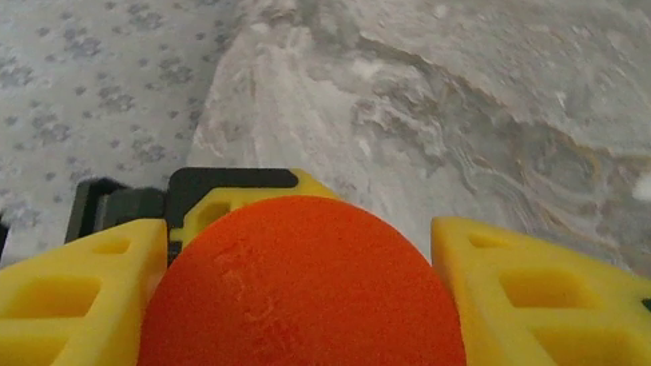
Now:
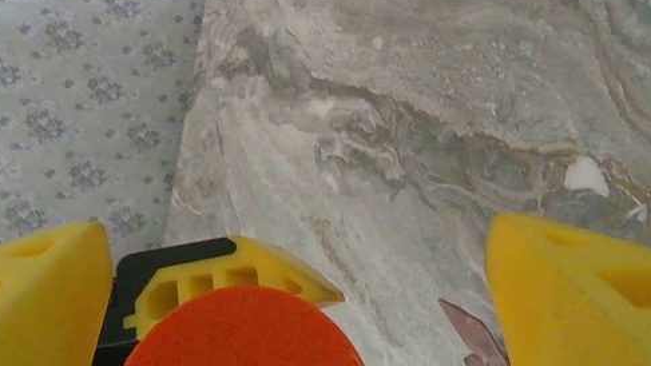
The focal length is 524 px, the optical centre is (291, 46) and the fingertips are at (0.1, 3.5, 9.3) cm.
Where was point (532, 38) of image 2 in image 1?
[624, 29]
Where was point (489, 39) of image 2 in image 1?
[571, 23]
